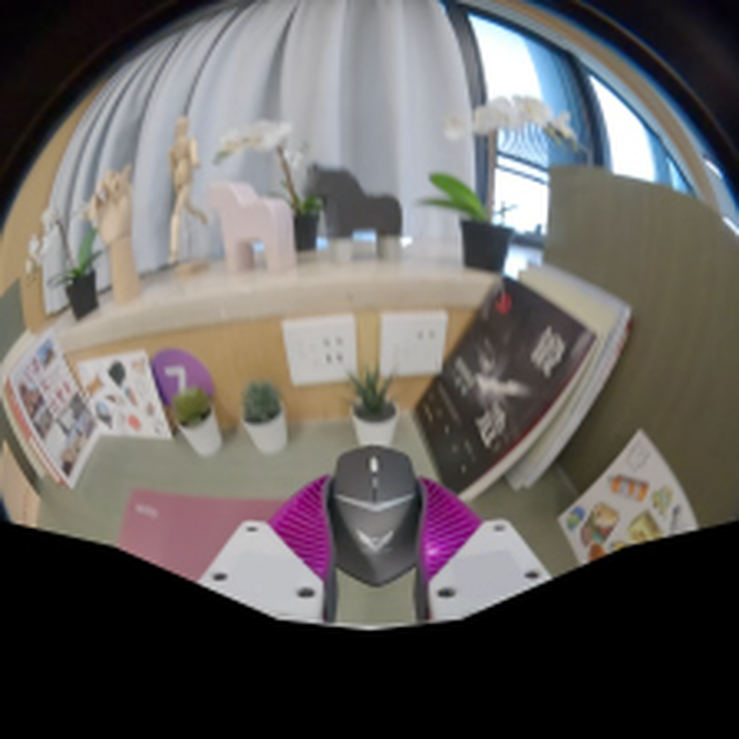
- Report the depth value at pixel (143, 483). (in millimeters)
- about 298 millimeters
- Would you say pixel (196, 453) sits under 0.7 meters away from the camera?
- yes
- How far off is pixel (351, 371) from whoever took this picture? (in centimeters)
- about 38.9 centimeters
